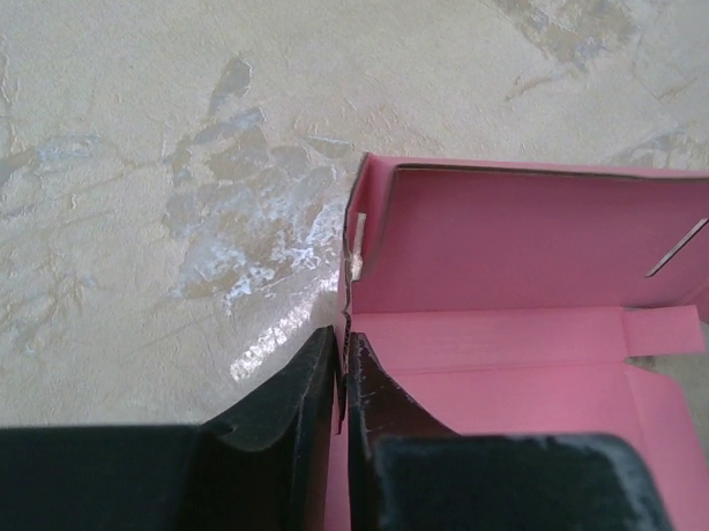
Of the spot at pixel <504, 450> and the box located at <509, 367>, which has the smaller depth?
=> the spot at pixel <504, 450>
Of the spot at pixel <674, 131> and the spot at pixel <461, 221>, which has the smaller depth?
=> the spot at pixel <461, 221>
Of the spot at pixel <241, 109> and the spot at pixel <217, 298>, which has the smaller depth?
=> the spot at pixel <217, 298>
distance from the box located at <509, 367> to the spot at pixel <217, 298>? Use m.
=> around 0.120 m
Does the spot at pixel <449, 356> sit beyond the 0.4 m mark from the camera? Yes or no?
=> no
